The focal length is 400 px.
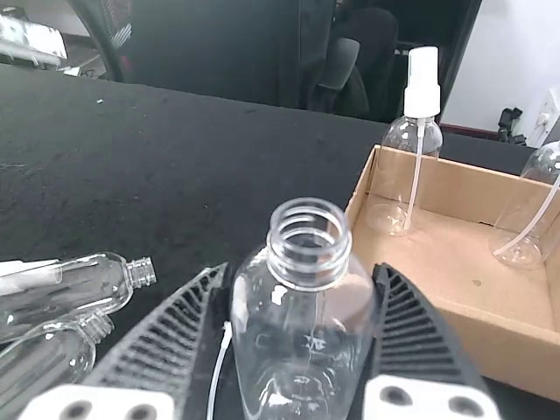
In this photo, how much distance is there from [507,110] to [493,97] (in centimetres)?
6.8

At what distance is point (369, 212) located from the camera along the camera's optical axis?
327 mm

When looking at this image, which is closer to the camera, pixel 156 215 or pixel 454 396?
pixel 454 396

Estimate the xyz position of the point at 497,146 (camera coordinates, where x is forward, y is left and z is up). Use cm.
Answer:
(41.6, -23.2, 6.2)

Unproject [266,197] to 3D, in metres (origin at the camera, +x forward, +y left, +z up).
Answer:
(0.344, 0.007, 0.008)

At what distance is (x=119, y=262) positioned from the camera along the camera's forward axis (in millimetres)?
275

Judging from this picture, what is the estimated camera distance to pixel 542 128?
115.5cm

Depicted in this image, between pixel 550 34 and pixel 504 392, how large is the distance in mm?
1287

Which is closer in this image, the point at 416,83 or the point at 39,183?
the point at 416,83

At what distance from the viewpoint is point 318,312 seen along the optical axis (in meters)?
0.105

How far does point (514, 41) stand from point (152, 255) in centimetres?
133.0

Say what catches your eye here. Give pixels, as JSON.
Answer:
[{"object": "upright open bottle", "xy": [308, 237]}]

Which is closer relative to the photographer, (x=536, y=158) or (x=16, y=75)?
(x=536, y=158)

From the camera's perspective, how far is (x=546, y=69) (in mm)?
1201

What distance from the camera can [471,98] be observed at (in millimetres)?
1352

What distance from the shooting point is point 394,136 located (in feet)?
0.932

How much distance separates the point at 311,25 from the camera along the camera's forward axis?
708 mm

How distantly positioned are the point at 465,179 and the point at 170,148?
269 millimetres
